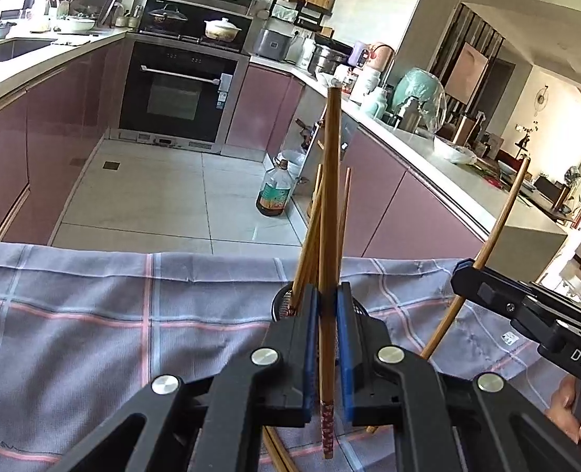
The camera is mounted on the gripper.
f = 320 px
Question: I want to know how far point (65, 245) is from the camera. Answer in m. No need to be exact.
Answer: Point (65, 245) appears at a camera distance of 1.19 m.

Question: nearer the camera? point (263, 458) or point (330, 273)
Answer: Out of point (263, 458) and point (330, 273), closest to the camera is point (330, 273).

Question: the depth at point (273, 71)? Answer in m. No need to be exact.
Answer: The distance from the camera to point (273, 71) is 2.08 m.

Question: please estimate depth for point (518, 367)
Answer in m. No need to be exact.
Answer: The camera sees point (518, 367) at a depth of 0.38 m.

Question: I want to know how far point (128, 280) is from the camera. Answer in m. No need to be exact.
Answer: The camera sees point (128, 280) at a depth of 0.33 m.

